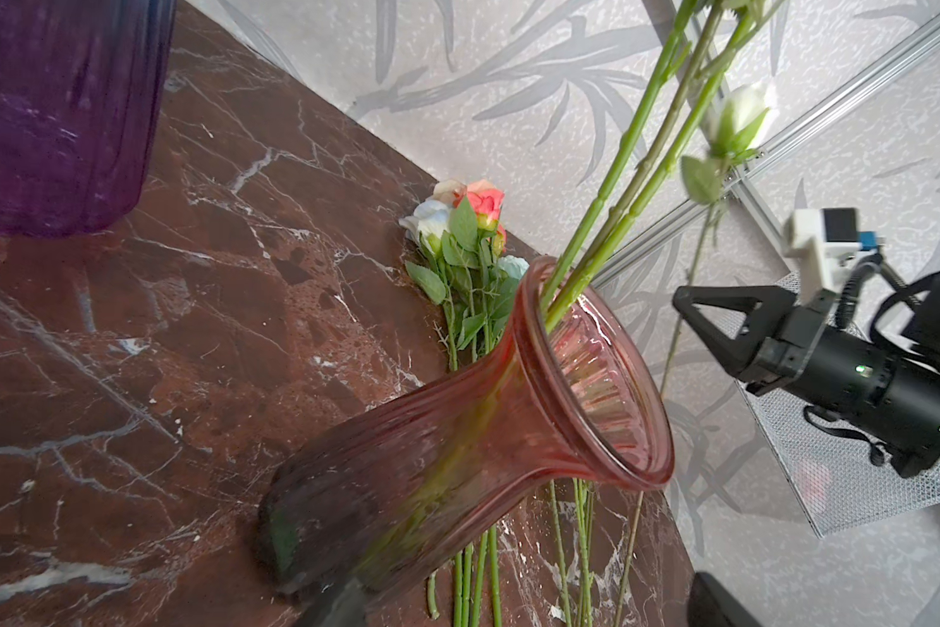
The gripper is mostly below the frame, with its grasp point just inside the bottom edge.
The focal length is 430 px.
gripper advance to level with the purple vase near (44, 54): 146 mm
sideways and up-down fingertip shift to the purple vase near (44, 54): left by 192 mm, up by 112 mm
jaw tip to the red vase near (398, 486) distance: 119 mm
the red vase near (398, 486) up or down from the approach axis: down
